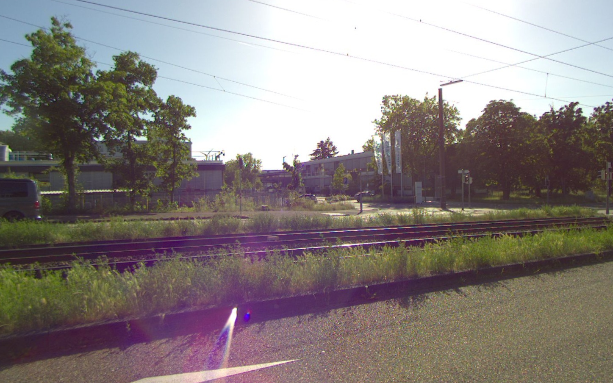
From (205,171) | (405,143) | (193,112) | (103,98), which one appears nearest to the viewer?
(103,98)

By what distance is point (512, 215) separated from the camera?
69.0 ft

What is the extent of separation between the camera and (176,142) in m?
28.4

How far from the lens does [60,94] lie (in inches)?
764

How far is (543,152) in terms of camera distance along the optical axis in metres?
52.3

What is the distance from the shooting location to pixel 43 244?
31.4 ft

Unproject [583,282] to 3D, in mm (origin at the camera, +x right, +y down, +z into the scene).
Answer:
(4219, 1333, 6550)

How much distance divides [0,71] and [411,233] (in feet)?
71.6

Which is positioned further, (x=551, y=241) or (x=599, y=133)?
(x=599, y=133)

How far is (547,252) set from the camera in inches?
329

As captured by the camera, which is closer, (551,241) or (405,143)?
(551,241)

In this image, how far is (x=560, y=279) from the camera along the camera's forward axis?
6.77 metres

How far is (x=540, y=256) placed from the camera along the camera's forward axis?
8071 mm

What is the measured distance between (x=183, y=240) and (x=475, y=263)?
7.45 metres

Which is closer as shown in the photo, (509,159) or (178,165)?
(178,165)

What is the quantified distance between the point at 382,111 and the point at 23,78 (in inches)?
2397

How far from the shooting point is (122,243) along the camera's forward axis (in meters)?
10.4

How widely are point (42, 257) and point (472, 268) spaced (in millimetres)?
8145

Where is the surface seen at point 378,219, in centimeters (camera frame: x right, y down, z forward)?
(279, 107, 1651)

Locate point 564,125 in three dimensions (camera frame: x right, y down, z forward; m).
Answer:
(32.66, -8.07, 53.99)

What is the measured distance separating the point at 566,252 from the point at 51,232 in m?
12.0

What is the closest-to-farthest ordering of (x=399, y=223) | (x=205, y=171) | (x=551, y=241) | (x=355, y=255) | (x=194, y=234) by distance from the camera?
(x=355, y=255), (x=551, y=241), (x=194, y=234), (x=399, y=223), (x=205, y=171)

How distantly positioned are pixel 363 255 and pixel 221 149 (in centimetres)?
4442
